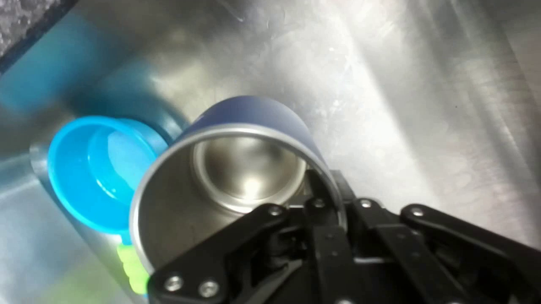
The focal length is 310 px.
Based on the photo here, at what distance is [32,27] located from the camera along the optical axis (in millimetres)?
169

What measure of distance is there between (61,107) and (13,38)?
0.133 m

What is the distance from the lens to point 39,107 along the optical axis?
266 millimetres

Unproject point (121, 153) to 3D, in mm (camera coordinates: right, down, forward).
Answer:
(-156, 0, 324)

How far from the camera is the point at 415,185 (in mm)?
274

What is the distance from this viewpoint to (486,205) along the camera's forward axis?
265 millimetres

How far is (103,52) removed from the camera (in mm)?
274

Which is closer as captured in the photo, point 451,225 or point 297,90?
point 451,225

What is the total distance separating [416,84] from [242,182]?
15.8cm

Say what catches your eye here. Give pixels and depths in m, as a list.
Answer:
- navy mug [249,110]: 0.146 m
- metal sink [376,106]: 0.259 m

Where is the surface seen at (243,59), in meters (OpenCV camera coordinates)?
(-0.023, -0.081, 0.267)

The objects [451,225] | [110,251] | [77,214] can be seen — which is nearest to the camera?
[451,225]

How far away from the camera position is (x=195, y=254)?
95mm

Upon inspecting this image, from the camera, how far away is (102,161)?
1.086ft

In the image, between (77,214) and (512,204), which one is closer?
(512,204)

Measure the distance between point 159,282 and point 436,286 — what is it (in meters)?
0.070

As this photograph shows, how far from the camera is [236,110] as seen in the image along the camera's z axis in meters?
0.146

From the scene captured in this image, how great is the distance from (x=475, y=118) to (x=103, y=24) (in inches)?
11.98
